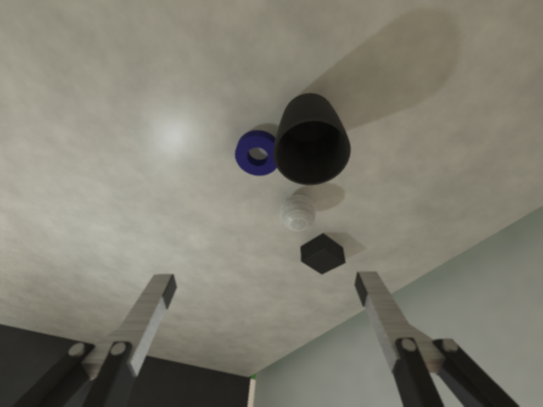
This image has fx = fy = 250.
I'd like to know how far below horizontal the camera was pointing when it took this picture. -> ~48 deg
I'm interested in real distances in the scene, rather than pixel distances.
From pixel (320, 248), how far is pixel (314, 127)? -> ~23.4 cm
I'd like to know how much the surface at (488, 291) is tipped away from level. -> ~90 deg
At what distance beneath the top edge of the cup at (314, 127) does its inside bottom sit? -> ~9.2 cm
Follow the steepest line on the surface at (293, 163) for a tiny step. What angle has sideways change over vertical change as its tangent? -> ~3 deg
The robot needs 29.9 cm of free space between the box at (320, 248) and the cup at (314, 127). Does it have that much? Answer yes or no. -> no
